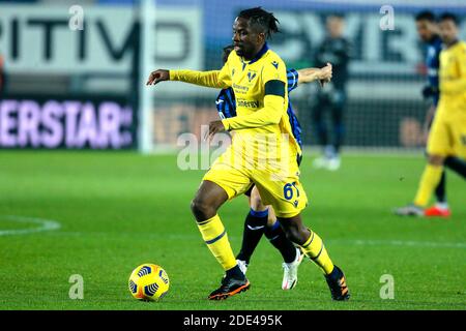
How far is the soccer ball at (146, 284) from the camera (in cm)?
1469.5
